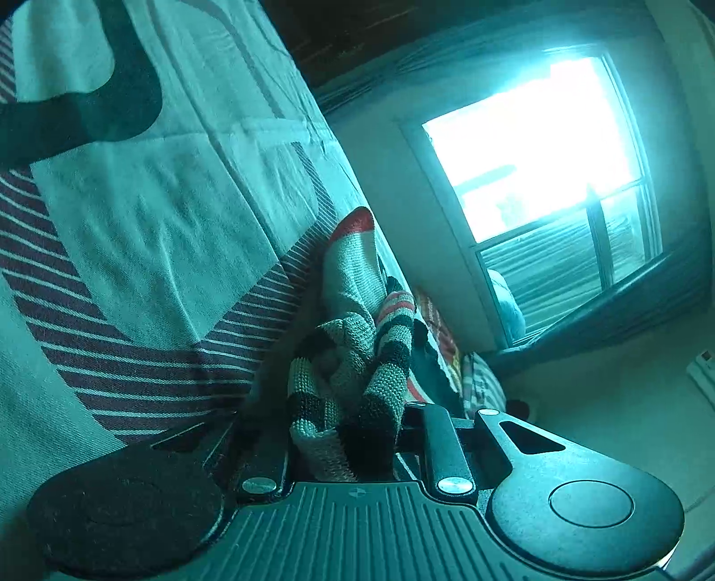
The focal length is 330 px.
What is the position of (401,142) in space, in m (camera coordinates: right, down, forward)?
(0.229, -0.871, 1.554)

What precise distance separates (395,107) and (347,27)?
0.519m

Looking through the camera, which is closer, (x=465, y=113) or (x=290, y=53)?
(x=290, y=53)

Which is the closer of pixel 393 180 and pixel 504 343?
pixel 393 180

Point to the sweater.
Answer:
(352, 349)

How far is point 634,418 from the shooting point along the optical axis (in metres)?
1.457

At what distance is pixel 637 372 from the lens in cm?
167.6

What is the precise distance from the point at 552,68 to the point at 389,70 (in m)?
0.971

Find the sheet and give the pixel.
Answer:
(133,201)

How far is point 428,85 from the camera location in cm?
137.1

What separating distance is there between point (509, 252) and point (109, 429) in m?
3.234

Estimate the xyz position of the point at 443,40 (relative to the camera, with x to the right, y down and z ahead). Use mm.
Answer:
(409, -1274, 1144)

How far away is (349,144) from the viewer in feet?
5.127

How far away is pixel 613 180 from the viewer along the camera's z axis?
1537 millimetres

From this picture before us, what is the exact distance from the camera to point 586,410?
177.6cm

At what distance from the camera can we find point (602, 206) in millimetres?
1657

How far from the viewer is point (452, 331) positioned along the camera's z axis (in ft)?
6.802

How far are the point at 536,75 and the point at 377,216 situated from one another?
1.251 m
